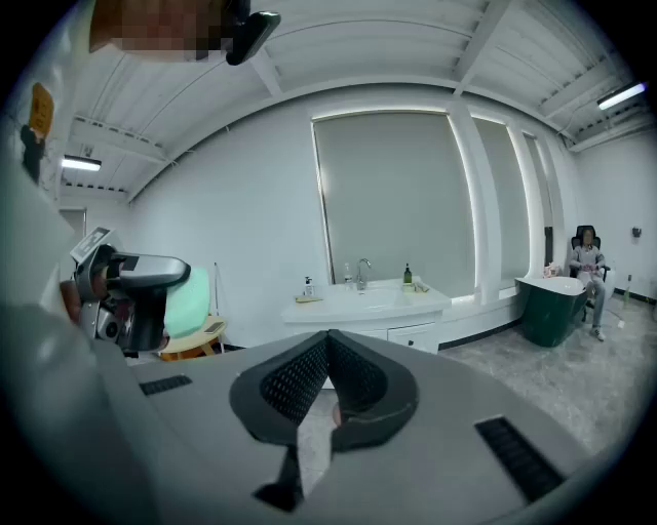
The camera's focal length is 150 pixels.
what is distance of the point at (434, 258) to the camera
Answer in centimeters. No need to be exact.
The depth is 135 centimeters.

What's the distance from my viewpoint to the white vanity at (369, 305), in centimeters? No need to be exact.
Estimated at 92 centimeters.

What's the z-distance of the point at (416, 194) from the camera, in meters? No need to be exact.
The camera is 1.30 meters from the point at (416, 194).

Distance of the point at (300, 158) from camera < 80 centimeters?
nope

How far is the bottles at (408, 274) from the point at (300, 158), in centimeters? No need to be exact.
roughly 138 centimeters

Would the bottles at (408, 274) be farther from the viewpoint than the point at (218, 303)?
nope

